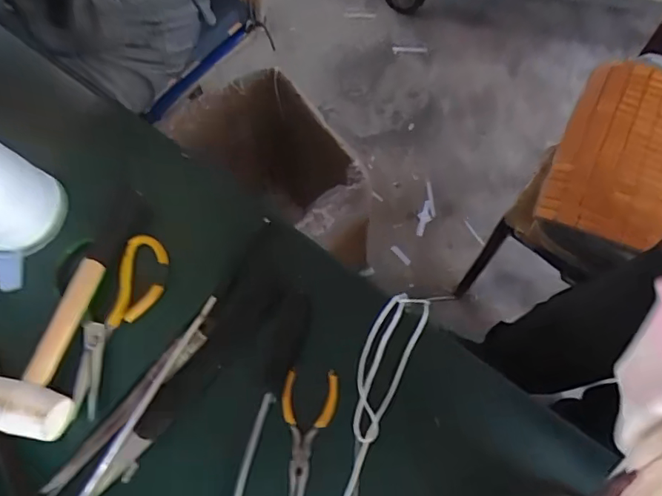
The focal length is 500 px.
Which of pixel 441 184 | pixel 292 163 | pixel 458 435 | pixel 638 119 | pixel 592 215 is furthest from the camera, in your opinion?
pixel 441 184

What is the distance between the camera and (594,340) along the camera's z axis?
2.807 ft

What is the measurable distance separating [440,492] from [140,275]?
0.374m

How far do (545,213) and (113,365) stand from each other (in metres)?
0.631

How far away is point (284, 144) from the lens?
1.220m

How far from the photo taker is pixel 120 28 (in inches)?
35.35

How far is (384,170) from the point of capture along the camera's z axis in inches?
57.44

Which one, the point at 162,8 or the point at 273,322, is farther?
the point at 162,8

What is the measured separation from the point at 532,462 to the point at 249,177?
1.024 metres

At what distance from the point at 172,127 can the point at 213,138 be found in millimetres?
99

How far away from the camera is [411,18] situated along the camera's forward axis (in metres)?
1.759

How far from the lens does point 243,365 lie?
19.98 inches

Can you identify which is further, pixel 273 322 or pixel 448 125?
pixel 448 125

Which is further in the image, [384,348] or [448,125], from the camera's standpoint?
[448,125]

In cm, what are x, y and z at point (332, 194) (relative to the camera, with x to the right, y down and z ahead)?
(0.3, -9.9, 92.7)

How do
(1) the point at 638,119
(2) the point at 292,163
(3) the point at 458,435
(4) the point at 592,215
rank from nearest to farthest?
(3) the point at 458,435
(4) the point at 592,215
(1) the point at 638,119
(2) the point at 292,163

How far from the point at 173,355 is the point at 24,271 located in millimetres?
203

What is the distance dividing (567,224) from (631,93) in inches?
11.77

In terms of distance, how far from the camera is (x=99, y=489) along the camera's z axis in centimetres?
48.4

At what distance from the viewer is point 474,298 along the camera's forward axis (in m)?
1.291

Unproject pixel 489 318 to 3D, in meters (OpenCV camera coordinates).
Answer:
(0.398, 0.176, 1.260)

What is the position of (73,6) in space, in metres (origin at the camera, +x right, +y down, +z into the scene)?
(-0.424, -0.398, 0.829)

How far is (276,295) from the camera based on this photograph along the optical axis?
1.725 ft
